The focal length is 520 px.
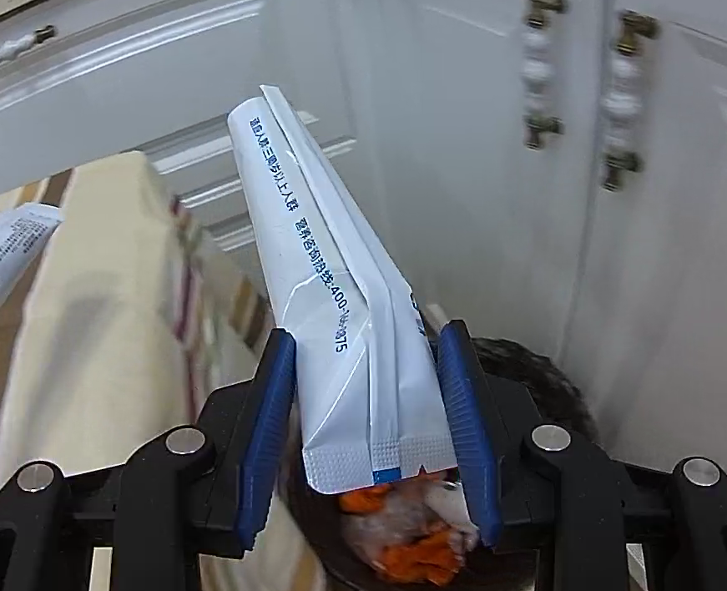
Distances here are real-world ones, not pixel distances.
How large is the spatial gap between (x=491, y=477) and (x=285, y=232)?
0.085m

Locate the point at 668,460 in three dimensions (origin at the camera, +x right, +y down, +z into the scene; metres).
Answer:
(0.265, 0.155, 0.379)

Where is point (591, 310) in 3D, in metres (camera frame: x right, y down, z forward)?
(0.198, 0.018, 0.417)

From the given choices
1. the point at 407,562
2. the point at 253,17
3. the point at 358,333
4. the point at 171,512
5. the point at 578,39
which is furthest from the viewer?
the point at 253,17

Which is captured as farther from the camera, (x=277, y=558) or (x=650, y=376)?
(x=650, y=376)

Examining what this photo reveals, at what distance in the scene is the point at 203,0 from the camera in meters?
0.495

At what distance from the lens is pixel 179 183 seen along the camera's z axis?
2.079ft

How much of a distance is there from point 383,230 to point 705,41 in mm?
652

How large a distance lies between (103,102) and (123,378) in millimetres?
428

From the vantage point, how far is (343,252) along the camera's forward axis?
126 mm

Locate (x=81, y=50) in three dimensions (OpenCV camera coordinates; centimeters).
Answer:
(-32.4, -26.5, 46.9)

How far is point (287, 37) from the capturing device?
1.861ft

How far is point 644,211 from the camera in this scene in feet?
1.011

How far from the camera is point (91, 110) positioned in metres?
0.517

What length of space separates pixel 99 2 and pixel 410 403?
1.833 feet

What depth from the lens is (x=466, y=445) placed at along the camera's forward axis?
0.297 ft

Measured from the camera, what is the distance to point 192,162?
0.623 metres

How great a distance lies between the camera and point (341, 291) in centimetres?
12.1

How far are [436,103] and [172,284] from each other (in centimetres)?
34.3

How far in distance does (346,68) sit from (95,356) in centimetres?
52.1

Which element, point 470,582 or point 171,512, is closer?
point 171,512

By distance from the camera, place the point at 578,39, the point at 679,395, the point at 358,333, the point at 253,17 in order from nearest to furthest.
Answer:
the point at 358,333 → the point at 578,39 → the point at 679,395 → the point at 253,17
